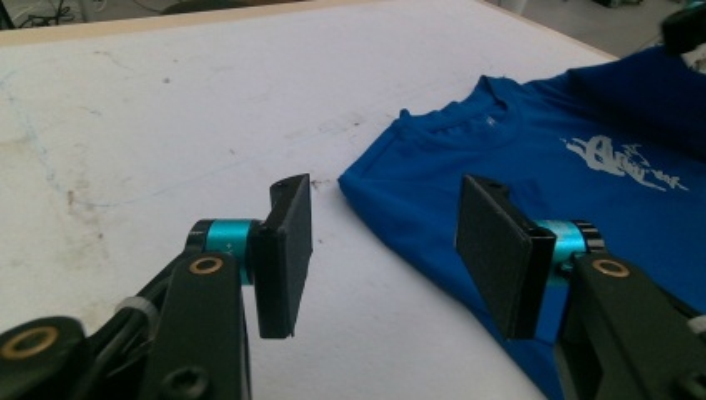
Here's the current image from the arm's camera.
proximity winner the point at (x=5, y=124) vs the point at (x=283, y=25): The point at (x=5, y=124).
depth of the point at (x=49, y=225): 17.2 centimeters.
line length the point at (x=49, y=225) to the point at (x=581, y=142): 37.4 centimeters.
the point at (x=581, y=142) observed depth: 30.8 centimeters.
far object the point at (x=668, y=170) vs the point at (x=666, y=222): The point at (x=668, y=170).
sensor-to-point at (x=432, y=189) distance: 22.9 centimeters.
